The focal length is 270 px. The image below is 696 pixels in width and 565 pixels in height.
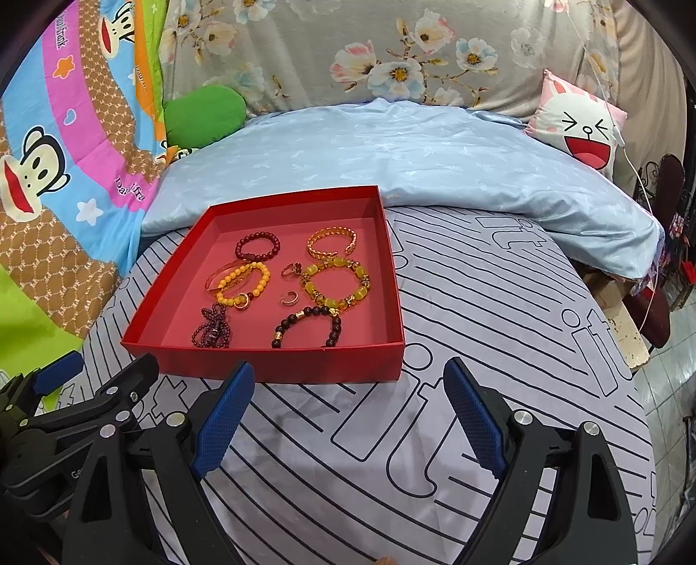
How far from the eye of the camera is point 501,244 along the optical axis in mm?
299

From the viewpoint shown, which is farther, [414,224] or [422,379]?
[414,224]

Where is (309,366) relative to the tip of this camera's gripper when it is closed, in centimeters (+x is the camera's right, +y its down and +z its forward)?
(-2.8, 1.3, 4.5)

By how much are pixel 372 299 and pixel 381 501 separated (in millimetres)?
173

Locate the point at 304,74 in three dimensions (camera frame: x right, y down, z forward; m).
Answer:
(-0.173, -0.836, 0.773)

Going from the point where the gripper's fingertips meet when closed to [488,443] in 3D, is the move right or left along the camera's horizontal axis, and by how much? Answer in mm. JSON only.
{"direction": "right", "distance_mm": 40}

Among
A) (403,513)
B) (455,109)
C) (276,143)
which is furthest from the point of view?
(455,109)

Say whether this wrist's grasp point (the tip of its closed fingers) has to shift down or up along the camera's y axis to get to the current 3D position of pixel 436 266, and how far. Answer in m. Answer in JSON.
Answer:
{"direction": "up", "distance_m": 0.064}

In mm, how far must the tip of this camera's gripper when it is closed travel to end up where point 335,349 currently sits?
32

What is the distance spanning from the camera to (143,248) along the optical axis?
0.405 metres

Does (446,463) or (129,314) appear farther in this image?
(129,314)

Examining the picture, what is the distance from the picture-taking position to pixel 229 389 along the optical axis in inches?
3.31

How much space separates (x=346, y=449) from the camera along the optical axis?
160mm

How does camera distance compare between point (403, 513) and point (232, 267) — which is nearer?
point (403, 513)

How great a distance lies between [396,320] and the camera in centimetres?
18.6

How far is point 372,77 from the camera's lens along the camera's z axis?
0.787m

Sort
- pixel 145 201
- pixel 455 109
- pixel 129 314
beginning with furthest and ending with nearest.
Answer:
pixel 455 109
pixel 145 201
pixel 129 314

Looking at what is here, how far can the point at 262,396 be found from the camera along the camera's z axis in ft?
0.626

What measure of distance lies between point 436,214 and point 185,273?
33.7cm

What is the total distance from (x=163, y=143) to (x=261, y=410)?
85.3 centimetres

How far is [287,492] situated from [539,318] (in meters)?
0.260

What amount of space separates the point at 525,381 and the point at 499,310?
0.077 metres

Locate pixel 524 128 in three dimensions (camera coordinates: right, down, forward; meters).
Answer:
(0.673, -0.632, 0.730)

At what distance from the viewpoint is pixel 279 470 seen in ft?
0.494

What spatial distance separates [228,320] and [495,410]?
0.243m

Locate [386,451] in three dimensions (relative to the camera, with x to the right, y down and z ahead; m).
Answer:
(0.024, 0.106, 0.157)

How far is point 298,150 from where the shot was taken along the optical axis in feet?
1.709
